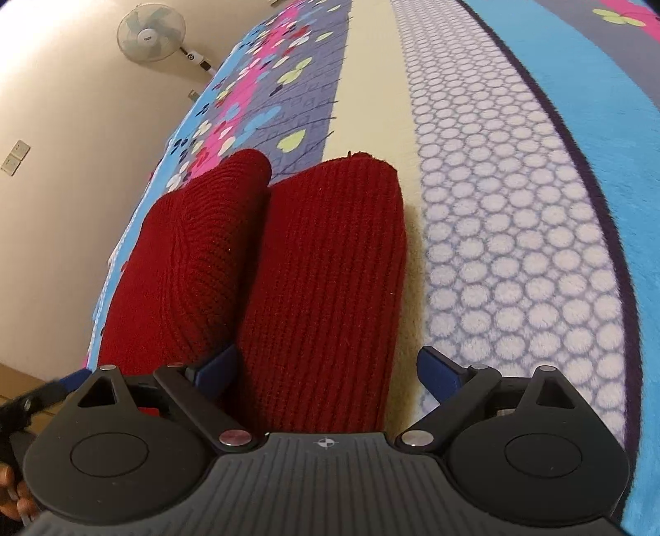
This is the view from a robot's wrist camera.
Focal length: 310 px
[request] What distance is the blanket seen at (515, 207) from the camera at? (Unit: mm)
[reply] 153 millimeters
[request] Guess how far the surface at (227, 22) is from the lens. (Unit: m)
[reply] 1.416 meters
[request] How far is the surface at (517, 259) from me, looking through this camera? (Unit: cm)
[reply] 14.1 centimeters
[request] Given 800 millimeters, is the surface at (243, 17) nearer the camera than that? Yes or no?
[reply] No
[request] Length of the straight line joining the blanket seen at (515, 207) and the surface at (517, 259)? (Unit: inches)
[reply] 1.4 inches
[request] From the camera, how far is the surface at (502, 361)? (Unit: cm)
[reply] 12.8 centimeters
